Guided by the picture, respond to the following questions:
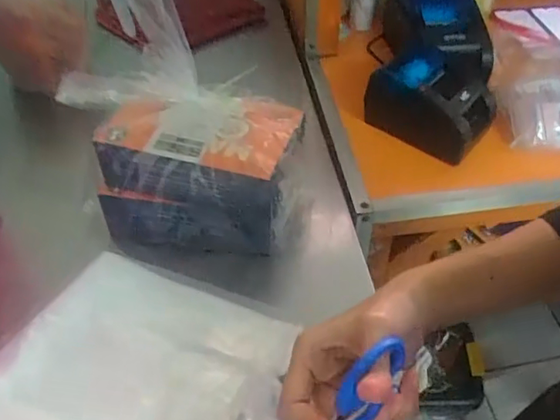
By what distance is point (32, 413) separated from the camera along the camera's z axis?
48.0 cm

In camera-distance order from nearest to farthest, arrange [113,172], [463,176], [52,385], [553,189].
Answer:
[52,385] → [113,172] → [553,189] → [463,176]

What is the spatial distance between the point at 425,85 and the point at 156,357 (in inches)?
18.11

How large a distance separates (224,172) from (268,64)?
1.596ft

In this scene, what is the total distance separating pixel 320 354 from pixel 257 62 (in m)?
0.712

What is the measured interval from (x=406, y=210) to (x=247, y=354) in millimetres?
277

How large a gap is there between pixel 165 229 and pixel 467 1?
1.967 feet

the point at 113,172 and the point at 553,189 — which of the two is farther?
the point at 553,189

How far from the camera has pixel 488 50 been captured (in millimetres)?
825

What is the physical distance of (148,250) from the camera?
0.632m

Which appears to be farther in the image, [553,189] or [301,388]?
[553,189]

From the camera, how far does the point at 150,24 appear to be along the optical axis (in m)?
0.509

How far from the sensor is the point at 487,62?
82.1 centimetres

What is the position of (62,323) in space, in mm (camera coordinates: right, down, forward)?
(-187, 99, 529)

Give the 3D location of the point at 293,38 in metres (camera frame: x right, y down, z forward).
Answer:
(0.026, -0.295, 0.958)

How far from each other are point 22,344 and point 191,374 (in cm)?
14.7

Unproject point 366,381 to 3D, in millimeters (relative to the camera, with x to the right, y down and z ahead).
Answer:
(46, 90, 292)

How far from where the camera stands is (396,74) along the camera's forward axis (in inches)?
28.06

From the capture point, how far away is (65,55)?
2.676 ft

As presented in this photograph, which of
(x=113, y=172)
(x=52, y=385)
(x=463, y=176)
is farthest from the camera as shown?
(x=463, y=176)

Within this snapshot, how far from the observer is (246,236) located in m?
0.587

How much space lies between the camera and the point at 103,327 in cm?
52.7
